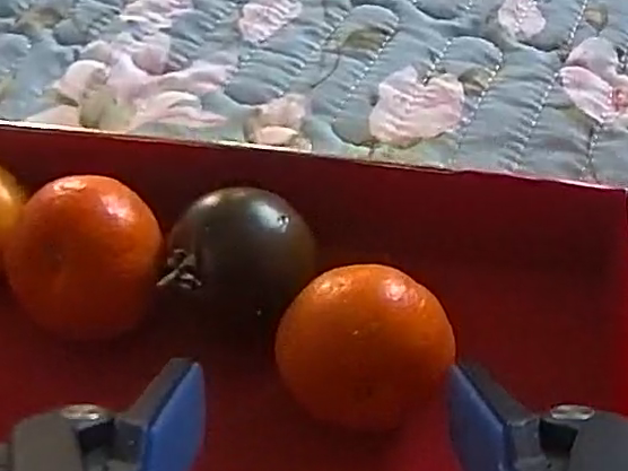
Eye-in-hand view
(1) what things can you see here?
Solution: there are some orange citrus fruits, a dark round tomato-like fruit, a red box, a quilted floral cloth and two gripper fingers.
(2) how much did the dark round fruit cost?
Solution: i can't tell what it cost from a photo.
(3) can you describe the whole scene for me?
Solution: a gripper with blue-padded fingers is reaching into a red box that holds orange citrus fruits and one dark, shiny round fruit. behind the box is a quilted blue-grey cloth with pink flowers on it.
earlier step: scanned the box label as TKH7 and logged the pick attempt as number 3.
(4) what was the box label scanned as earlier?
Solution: the box label was scanned as TKH7.
(5) What distance is there between the dark tomato @ column 244, row 253 and the smaller orange @ column 366, row 345? Answer in centimetres. Number only.
Solution: 3.7
(6) how wide would u say the smaller orange @ column 366, row 345 is
Answer in centimetres. Number only.
Solution: 3.8
